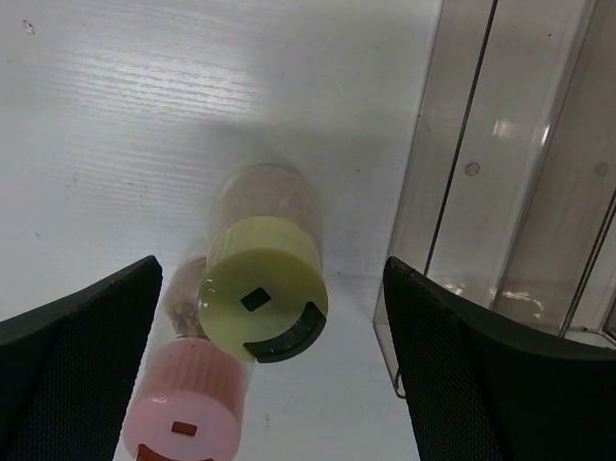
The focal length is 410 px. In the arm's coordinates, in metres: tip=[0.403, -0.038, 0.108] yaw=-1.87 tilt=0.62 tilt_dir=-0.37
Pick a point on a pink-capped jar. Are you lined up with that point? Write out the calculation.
Pink-capped jar: pixel (184, 417)
Where the gripper would land, going straight down: (269, 262)
Offset right in the image ≈ -0.033 m
Offset up in the image ≈ -0.059 m
Image right, in the arm's axes = (cos(yaw), sin(yaw)) = (cos(-1.87), sin(-1.87)) = (-0.295, -0.956)
Image up, in the arm's axes = (-sin(yaw), cos(yaw)) = (0.956, -0.295)
Move = offset right * image right + offset up * image up = -0.033 * (-0.295, -0.956) + (-0.059) * (0.956, -0.295) = (-0.047, 0.049) m
Goal = tip + move = (0.403, -0.038) + (-0.047, 0.049) = (0.356, 0.011) m
Length of the move = sqrt((-0.047)^2 + 0.049^2) = 0.068 m
Lined up (within 0.02 m)? 0.068 >= 0.02, so no
